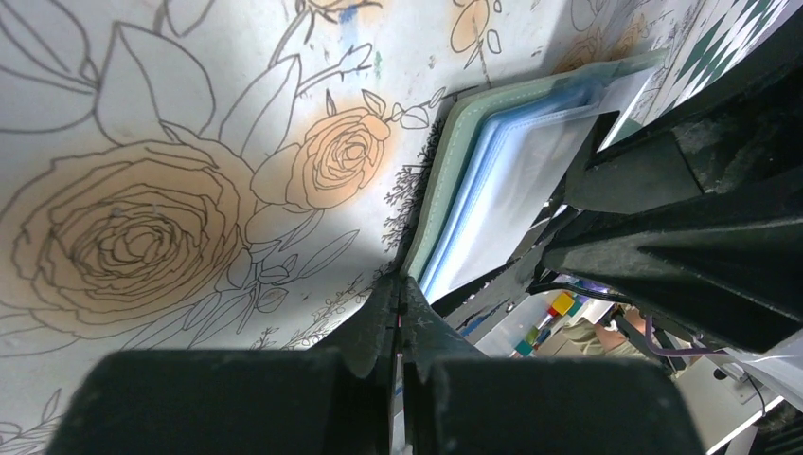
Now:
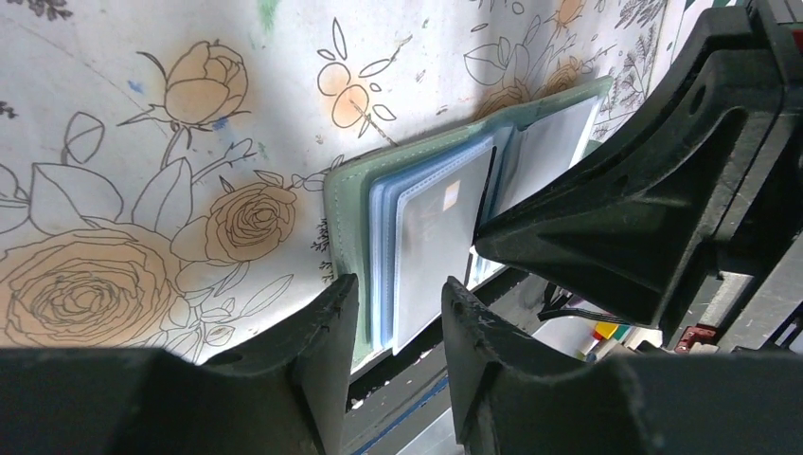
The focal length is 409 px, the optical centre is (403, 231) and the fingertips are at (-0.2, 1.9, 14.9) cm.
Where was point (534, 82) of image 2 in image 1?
[609, 38]
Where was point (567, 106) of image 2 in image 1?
[634, 72]
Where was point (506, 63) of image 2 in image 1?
[599, 7]
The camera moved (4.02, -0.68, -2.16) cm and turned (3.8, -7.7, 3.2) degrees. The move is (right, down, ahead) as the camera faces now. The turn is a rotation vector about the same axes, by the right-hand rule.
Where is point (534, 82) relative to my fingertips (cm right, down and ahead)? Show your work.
Match in image 1: (609, 38)
Lens distortion: small
Corrected for the turn = (609, 38) rotated by (-3.8, 7.7, -3.2) degrees = (664, 43)
Disparity in x = 664 - 534 = 130 px
Pixels from centre = 664 - 403 = 261 px
Depth = (focal length * move right - pixels from centre * move ahead) / disparity = (409 * 4.02 - 261 * (-2.16)) / 130 = (1644.18 - (-563.76)) / 130 = 2207.94 / 130 = 17.0 cm
Right of the camera = (x - centre x) * depth / focal length = (534 - 403) * 17.0 / 409 = 5.4 cm
Down from the camera = (y - centre y) * depth / focal length = (82 - 231) * 17.0 / 409 = -6.2 cm
From the fingertips = (right, down, depth) - fingertips = (5.4, -6.2, 17.0) - (-0.2, 1.9, 14.9) = (5.6, -8.1, 2.1) cm
Between the fingers? no
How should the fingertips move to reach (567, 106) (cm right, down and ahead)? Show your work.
Match in image 1: (634, 72)
Lens distortion: small
Corrected for the turn = (634, 72) rotated by (-3.8, 7.7, -3.2) degrees = (696, 75)
Disparity in x = 696 - 567 = 129 px
Pixels from centre = 696 - 403 = 293 px
Depth = (focal length * move right - pixels from centre * move ahead) / disparity = (409 * 4.02 - 293 * (-2.16)) / 129 = (1644.18 - (-632.88)) / 129 = 2277.06 / 129 = 17.7 cm
Right of the camera = (x - centre x) * depth / focal length = (567 - 403) * 17.7 / 409 = 7.1 cm
Down from the camera = (y - centre y) * depth / focal length = (106 - 231) * 17.7 / 409 = -5.4 cm
From the fingertips = (right, down, depth) - fingertips = (7.1, -5.4, 17.7) - (-0.2, 1.9, 14.9) = (7.3, -7.3, 2.8) cm
Between the fingers? no
